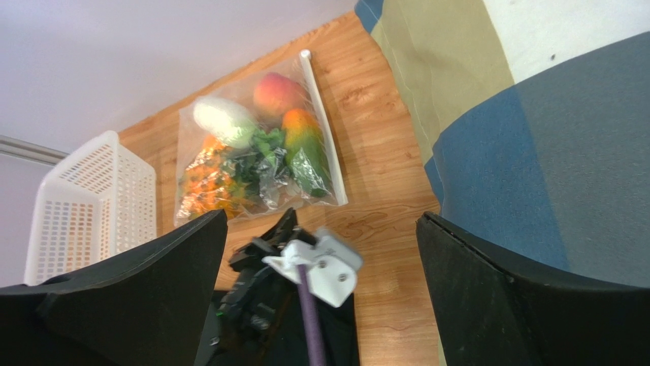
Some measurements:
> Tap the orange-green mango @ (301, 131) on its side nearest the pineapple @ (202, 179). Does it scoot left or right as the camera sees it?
right
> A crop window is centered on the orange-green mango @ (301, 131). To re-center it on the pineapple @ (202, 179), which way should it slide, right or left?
left
